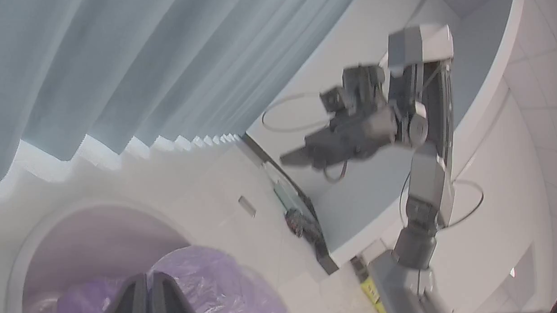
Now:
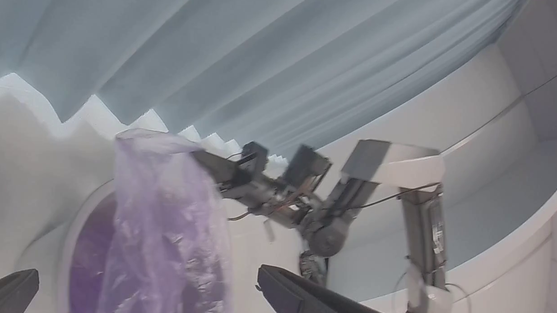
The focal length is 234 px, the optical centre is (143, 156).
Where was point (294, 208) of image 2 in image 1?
moved
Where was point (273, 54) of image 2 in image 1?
[183, 40]
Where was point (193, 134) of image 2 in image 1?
[140, 146]
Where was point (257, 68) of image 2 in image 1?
[173, 59]
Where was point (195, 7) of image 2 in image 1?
[90, 19]
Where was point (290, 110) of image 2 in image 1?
[222, 88]
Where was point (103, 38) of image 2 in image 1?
[5, 78]
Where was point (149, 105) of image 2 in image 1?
[82, 132]
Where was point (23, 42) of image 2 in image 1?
out of view
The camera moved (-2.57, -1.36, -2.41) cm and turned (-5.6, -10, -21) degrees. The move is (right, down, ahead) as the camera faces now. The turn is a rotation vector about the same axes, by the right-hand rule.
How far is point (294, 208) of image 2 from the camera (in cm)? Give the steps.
In image 1: it moved, so can't triangulate
Estimated depth ~ 29.9 cm
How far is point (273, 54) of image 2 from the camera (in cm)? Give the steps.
In image 1: (183, 40)
Lens distortion: too large to triangulate
Estimated depth ~ 48.4 cm
